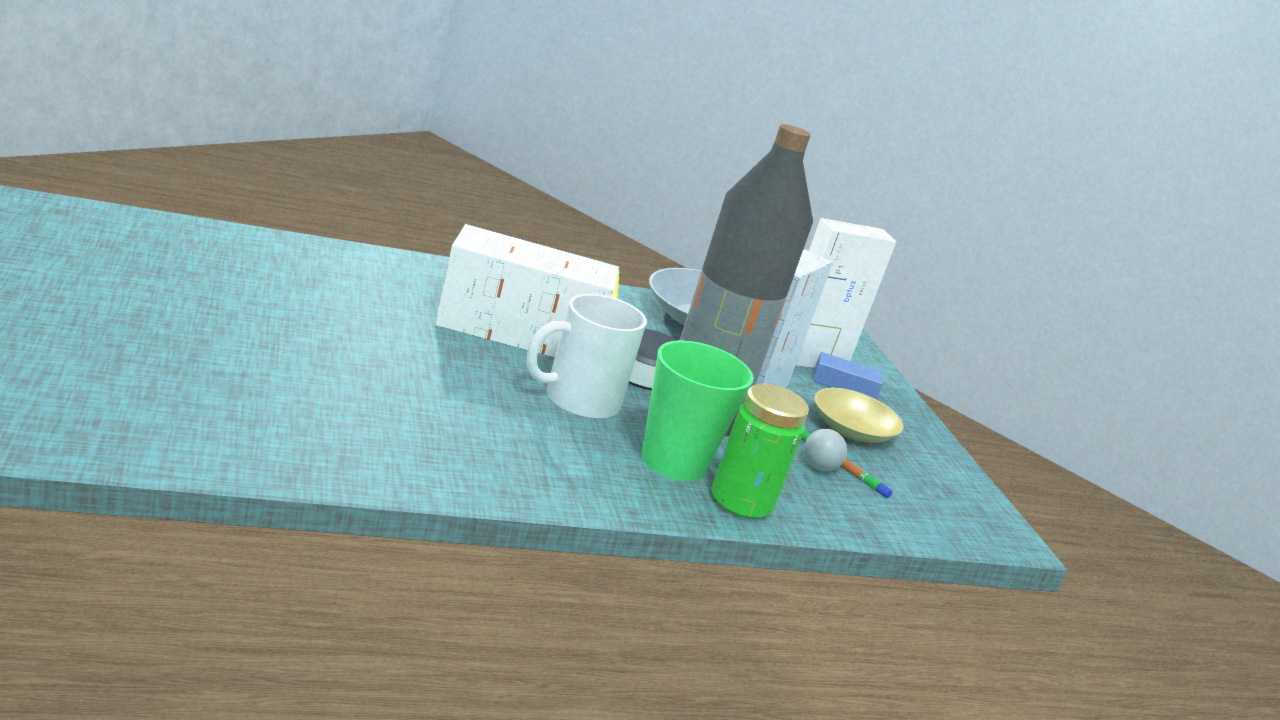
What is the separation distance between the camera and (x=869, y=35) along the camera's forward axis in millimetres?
3460

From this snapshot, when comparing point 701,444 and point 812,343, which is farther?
point 812,343

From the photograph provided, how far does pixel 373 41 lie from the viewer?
418.4 cm

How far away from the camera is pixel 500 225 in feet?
12.78

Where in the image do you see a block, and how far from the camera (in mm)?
(847, 375), 1356 mm

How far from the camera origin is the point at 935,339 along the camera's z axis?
3529 millimetres

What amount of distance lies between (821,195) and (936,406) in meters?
0.75

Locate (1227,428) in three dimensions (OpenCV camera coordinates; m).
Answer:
(1.560, 0.182, 3.092)

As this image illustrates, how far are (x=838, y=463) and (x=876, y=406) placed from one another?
172 millimetres

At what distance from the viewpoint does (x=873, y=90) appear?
3.49m

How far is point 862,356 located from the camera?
1479mm

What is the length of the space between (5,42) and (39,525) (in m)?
1.78

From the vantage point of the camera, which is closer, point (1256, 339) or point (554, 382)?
point (554, 382)

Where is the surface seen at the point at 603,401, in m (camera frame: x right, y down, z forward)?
(-0.036, 0.041, 1.140)

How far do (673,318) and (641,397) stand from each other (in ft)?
0.68

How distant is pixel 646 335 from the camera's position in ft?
4.16

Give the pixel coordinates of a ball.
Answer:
[825,450]

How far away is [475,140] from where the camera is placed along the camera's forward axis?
4477mm

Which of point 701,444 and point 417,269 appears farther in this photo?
point 417,269
